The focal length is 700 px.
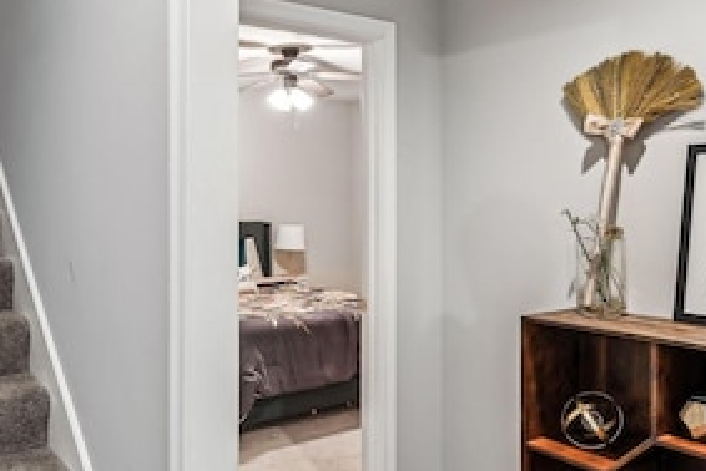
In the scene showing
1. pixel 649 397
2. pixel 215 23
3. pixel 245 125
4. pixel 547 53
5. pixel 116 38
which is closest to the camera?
pixel 215 23

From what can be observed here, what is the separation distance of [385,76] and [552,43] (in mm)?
624

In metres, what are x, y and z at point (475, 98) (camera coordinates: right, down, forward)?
(0.47, -0.55, 2.85)

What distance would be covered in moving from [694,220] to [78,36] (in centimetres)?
186

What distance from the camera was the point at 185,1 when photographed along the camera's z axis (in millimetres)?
1292

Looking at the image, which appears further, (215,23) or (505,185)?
(505,185)

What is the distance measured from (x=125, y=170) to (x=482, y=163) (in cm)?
165

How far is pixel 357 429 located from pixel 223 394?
292 cm

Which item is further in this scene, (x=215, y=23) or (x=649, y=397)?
(x=649, y=397)

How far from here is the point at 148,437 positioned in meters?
1.48

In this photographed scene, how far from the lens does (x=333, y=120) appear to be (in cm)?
715

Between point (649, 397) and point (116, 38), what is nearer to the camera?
point (116, 38)

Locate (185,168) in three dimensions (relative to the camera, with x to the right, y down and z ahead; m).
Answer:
(-0.32, -0.13, 1.30)

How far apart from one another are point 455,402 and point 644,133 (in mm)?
1308

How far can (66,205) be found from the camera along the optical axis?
1.92 meters

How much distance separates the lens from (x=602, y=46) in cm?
244

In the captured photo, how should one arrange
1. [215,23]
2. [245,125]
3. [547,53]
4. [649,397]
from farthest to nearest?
[245,125] > [547,53] > [649,397] > [215,23]

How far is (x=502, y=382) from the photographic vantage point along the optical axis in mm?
2803

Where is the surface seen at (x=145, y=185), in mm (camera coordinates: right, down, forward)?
(-449, -108, 1453)

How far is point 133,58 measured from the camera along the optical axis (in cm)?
150

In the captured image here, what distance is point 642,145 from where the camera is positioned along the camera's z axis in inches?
93.0

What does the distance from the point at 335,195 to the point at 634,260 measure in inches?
196

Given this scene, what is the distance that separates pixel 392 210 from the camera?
281 cm
